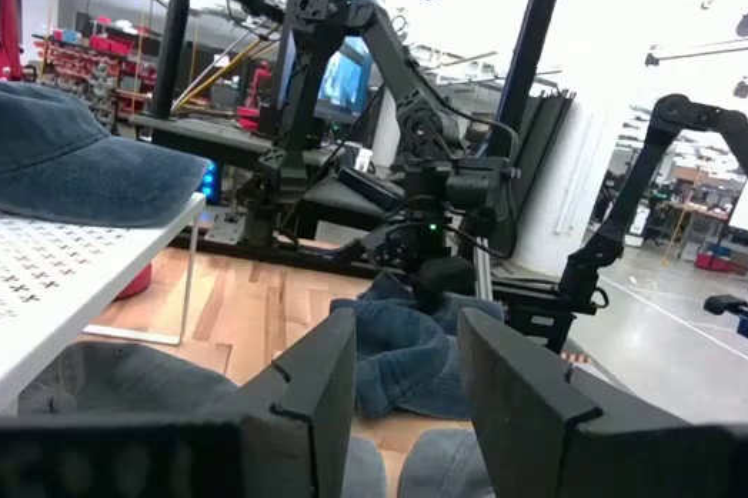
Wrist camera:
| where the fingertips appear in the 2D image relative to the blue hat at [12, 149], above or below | below |
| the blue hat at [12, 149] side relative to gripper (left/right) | left |
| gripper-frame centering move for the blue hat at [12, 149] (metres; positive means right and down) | [-0.190, -0.022] |
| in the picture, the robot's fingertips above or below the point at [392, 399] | above |
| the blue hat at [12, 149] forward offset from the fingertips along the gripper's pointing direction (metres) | 0.136 |
